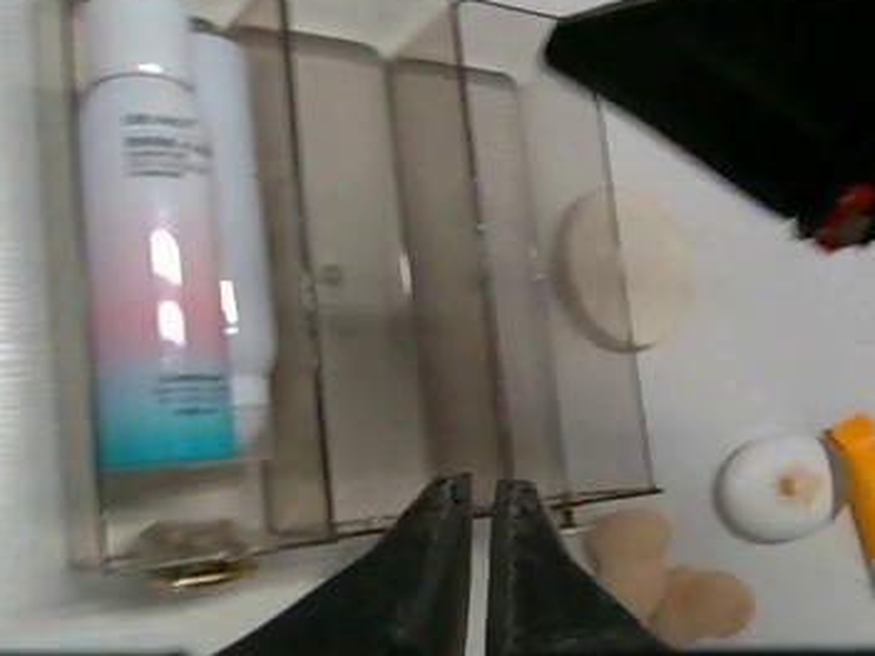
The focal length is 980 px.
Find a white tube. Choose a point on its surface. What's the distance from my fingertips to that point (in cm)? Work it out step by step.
Where the fingertips would meet: at (483, 499), depth: about 14.9 cm
White tube: at (219, 58), depth: about 36.5 cm
Ahead = object depth - fingertip depth = 36.5 - 14.9 = 21.6 cm
Right of the fingertips: about -10.7 cm
Down from the fingertips: about -14.1 cm
Straight-line distance = sqrt(ahead^2 + right^2 + down^2) = sqrt(21.6^2 + (-10.7)^2 + (-14.1)^2) = 27.9 cm
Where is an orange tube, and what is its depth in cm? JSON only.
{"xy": [871, 480], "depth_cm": 61.7}
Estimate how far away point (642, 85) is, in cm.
26.0
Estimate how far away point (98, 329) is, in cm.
30.8
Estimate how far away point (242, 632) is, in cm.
38.7
